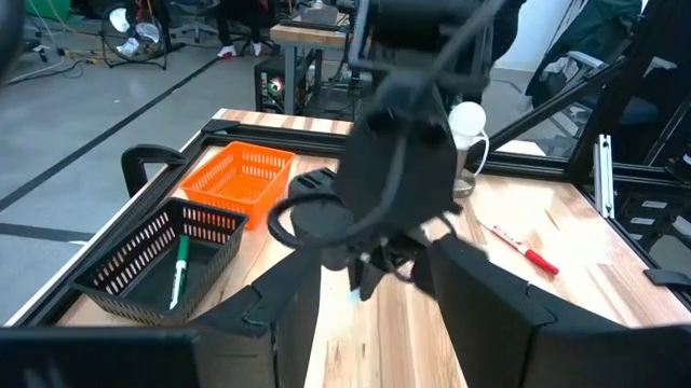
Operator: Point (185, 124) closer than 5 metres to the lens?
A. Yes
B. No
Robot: A
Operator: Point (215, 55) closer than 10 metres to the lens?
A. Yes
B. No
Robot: A
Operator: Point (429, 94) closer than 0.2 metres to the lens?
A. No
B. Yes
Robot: B
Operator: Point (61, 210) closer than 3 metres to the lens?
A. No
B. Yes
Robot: B
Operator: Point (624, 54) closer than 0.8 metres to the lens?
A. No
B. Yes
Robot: B
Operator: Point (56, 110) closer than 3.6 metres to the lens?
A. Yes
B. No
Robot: A
